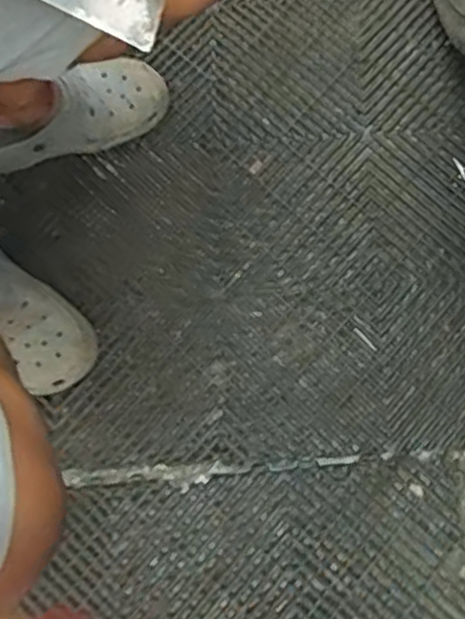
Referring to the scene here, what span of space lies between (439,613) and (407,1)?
0.775 meters

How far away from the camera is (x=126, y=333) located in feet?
3.122

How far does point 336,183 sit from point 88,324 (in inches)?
14.21

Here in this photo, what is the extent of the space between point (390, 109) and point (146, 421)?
514mm

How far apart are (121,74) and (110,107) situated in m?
0.048

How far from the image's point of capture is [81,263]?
37.76 inches

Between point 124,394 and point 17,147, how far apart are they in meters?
0.332

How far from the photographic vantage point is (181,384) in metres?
0.938

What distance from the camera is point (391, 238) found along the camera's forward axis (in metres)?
0.910

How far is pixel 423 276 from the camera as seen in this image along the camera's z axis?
902mm

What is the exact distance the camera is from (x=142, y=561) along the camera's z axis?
0.915 m

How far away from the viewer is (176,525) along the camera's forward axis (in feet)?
3.013

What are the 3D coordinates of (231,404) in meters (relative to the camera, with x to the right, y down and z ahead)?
(0.001, 0.114, 0.921)

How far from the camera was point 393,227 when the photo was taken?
91.0 centimetres

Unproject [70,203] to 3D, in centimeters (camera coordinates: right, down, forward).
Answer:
(-21.3, -14.2, 97.4)

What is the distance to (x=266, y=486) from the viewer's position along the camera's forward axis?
90.9 centimetres

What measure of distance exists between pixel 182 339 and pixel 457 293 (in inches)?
13.89

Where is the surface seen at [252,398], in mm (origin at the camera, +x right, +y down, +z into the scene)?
(27, 107, 918)
